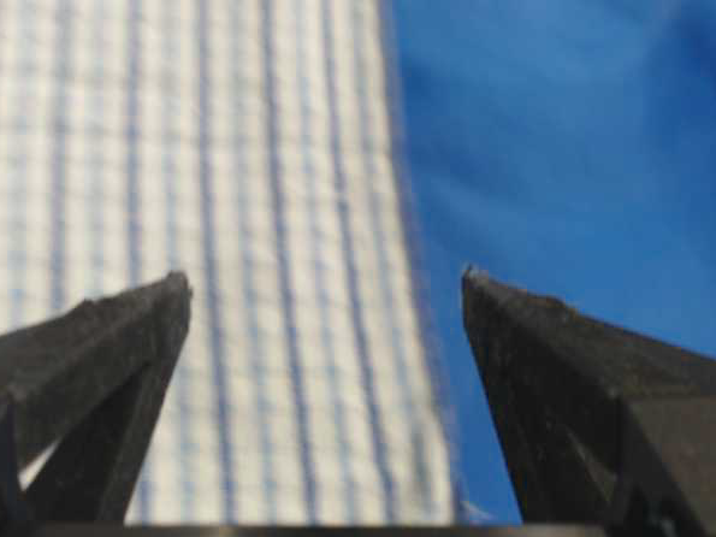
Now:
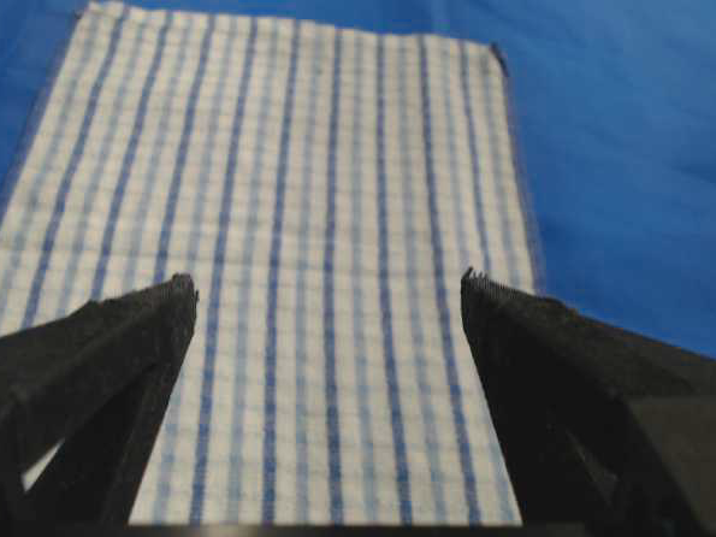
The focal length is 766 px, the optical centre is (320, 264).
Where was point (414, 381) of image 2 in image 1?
[244, 306]
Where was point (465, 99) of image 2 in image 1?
out of view
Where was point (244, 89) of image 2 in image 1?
out of view
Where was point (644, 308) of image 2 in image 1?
[524, 195]
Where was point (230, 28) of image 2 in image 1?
out of view
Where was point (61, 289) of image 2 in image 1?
out of view
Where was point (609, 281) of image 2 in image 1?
[487, 159]
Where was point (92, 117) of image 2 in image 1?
out of view
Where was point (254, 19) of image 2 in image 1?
out of view
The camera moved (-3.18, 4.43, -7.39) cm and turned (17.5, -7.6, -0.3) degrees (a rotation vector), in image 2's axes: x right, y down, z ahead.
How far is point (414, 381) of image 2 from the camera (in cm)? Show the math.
Match in image 1: (244, 306)
Lens distortion: small
With the camera's turn undone = (244, 306) rotated by (-17.5, 7.6, 0.3) degrees = (344, 552)
Parallax in y = 552 - 381 = 171 px
Pixels from centre = 552 - 264 = 288 px
Depth = (focal length × move down - pixels from centre × move ahead) / parallax = (766 × 4.43 - 288 × (-7.39)) / 171 = (3393.38 - (-2128.32)) / 171 = 5521.7 / 171 = 32.3 cm
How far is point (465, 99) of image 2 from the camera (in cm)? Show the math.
Match in image 1: out of view, so can't triangulate
Depth ≈ 46.2 cm
